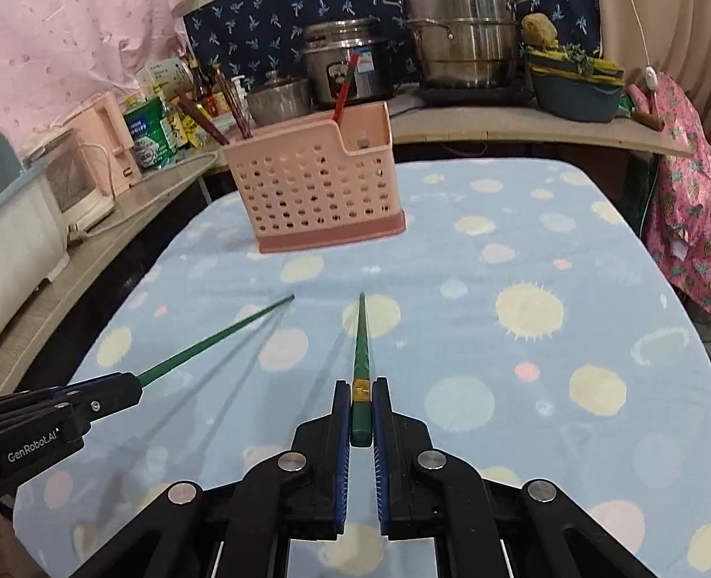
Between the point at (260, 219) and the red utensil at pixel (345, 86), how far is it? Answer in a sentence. The estimated distance from the point at (260, 219) to the red utensil at pixel (345, 86) is 7.4 inches.
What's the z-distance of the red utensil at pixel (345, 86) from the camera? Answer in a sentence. The red utensil at pixel (345, 86) has a depth from the camera of 13.9 inches.
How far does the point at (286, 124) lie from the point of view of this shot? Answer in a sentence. The distance between the lens and the point at (286, 124) is 14.9 inches.
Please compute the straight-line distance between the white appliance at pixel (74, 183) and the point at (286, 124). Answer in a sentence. The actual distance between the white appliance at pixel (74, 183) and the point at (286, 124) is close to 26.1 inches.
